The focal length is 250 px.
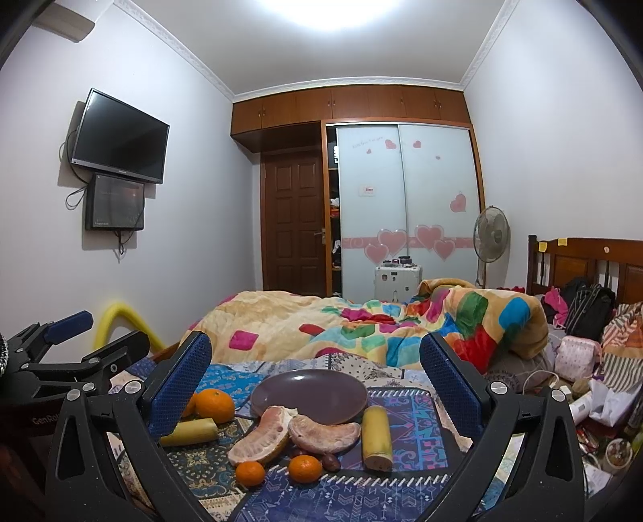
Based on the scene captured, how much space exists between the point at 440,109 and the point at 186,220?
2589 mm

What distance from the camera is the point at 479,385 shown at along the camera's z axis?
6.6cm

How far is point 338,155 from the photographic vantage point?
221.0cm

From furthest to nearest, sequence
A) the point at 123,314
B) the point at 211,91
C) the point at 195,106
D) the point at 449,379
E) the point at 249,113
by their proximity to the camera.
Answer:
the point at 249,113
the point at 211,91
the point at 195,106
the point at 123,314
the point at 449,379

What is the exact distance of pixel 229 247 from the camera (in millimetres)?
2451

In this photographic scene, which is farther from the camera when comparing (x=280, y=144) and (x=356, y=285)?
(x=280, y=144)

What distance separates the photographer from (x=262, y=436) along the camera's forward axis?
0.25 metres

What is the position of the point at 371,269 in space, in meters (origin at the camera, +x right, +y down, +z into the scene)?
(0.516, 0.023, 2.215)

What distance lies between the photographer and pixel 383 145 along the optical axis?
6.897 ft

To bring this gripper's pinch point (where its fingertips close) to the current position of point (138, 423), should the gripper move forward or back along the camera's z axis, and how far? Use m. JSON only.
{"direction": "back", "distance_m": 0.082}

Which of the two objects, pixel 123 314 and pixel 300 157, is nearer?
pixel 123 314

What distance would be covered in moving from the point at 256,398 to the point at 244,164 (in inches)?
112.66

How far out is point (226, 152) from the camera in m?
2.31

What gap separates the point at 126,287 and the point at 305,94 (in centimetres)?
238.3

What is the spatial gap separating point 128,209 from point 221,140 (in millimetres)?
1446

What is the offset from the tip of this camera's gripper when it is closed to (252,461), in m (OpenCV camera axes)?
(-0.072, 0.184, 0.082)

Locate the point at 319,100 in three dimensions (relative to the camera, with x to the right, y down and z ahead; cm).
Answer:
(5.3, -169.0, 212.5)

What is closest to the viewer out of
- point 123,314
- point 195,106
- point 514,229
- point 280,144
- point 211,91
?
point 123,314

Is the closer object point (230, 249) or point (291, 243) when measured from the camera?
point (230, 249)

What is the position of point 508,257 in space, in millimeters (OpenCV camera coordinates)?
(1562, -76, 1559)

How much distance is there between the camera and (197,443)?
0.25 metres

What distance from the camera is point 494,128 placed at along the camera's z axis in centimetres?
145.2

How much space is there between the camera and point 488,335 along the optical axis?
1.795 feet

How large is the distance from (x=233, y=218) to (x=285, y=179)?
84.7 centimetres

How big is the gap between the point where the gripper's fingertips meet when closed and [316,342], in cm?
56.8

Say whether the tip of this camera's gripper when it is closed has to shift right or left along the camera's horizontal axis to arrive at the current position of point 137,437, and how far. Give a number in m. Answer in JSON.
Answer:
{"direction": "left", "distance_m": 0.049}

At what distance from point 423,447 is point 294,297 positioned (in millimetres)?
1014
